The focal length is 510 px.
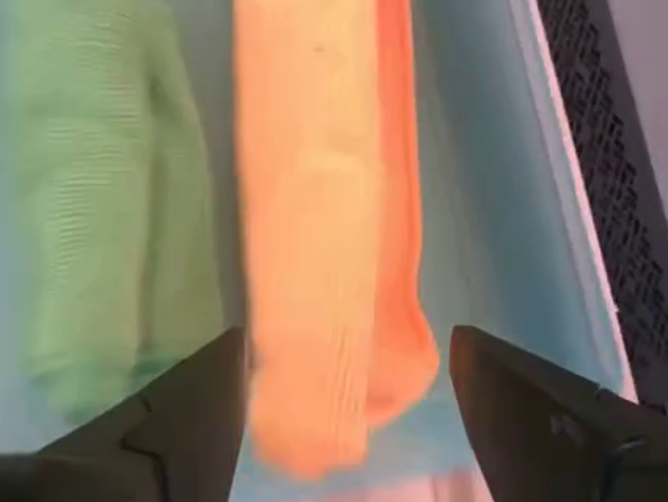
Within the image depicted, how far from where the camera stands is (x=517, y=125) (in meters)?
0.205

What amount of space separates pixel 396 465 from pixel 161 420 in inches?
6.52

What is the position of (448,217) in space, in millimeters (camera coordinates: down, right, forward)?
(-15, 50, 231)

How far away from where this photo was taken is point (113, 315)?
0.150 meters

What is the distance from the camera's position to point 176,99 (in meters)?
0.187

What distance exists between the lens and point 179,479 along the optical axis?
0.062 m

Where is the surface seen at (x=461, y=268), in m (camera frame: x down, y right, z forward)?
(0.008, 0.055, 0.228)

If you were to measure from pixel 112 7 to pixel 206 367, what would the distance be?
143 millimetres

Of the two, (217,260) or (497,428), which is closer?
(497,428)

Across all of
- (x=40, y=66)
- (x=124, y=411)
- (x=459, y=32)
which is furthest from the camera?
(x=459, y=32)

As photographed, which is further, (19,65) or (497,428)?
(19,65)

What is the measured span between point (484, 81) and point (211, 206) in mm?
124

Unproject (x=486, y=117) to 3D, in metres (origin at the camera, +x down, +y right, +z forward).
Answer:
(-0.056, 0.063, 0.219)

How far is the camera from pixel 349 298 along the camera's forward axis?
170 millimetres

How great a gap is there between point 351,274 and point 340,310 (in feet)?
0.042

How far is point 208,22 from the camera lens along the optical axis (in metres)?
0.224

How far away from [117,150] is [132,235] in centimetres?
2.8

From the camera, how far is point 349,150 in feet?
0.584

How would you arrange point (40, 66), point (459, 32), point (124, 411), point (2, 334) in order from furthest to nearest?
point (459, 32), point (2, 334), point (40, 66), point (124, 411)

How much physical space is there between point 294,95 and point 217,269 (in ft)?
0.236

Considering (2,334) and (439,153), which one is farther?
(439,153)

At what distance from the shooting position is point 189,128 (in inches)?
7.41

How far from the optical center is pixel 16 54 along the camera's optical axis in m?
0.164
